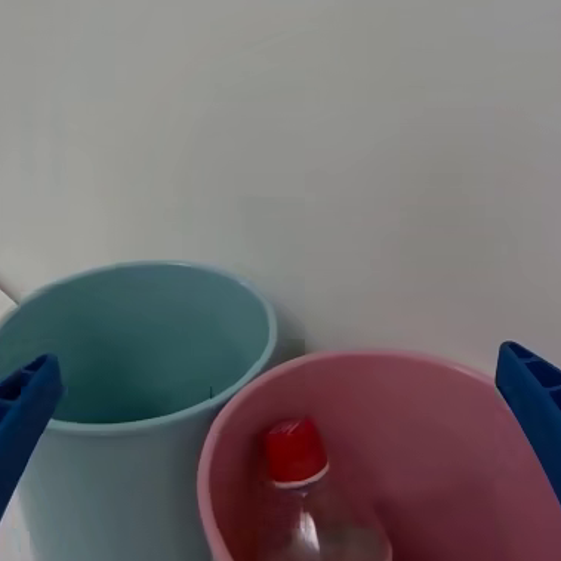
Input: width of the red cap located at <289, 452>? In centimeters, please.
Output: 2.8
Input: What's the depth of the pink bin located at <481, 554> in this frame? In centimeters, please.
Output: 29.7
